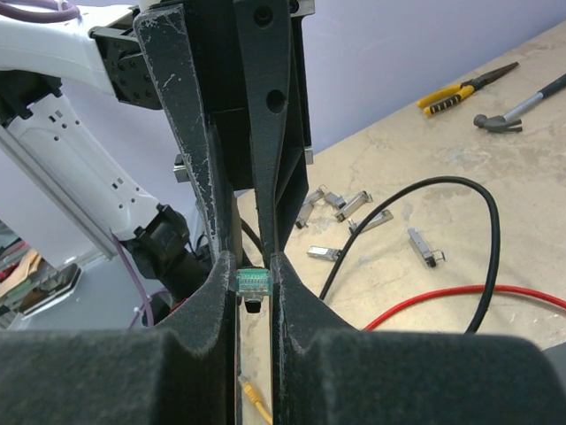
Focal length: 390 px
depth order the surface at x=286, y=134 vs the surface at x=220, y=187 - farther	The surface at x=286, y=134.
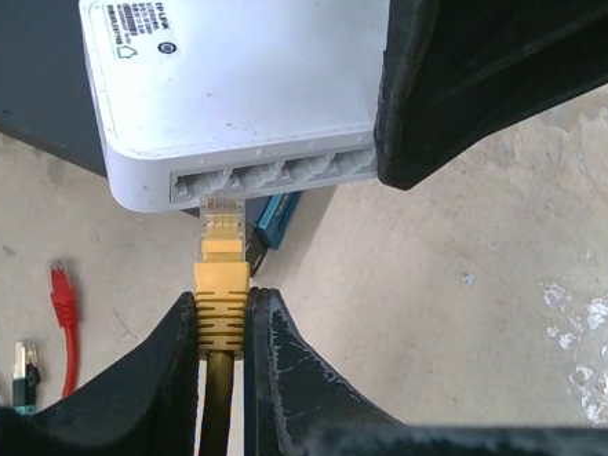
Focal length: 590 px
depth order the surface at x=55, y=272 vs the surface at x=284, y=17 - farther	The surface at x=55, y=272.
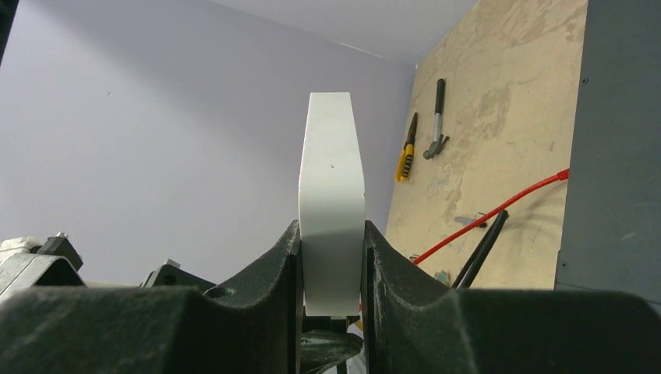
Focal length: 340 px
depth order the surface at x=445, y=95 vs the surface at x=527, y=41 - farther	The surface at x=445, y=95.
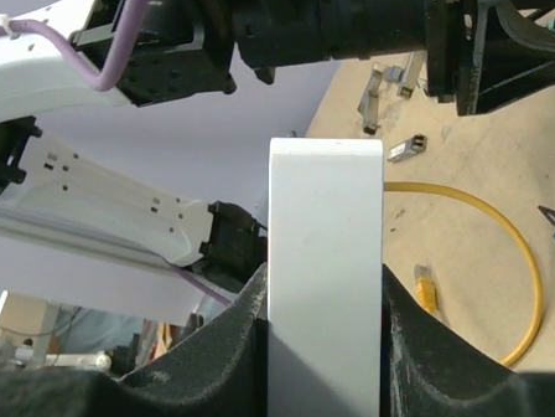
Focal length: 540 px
depth order the surface at x=371, y=227 vs the surface at x=145, y=113 - farther	The surface at x=145, y=113.
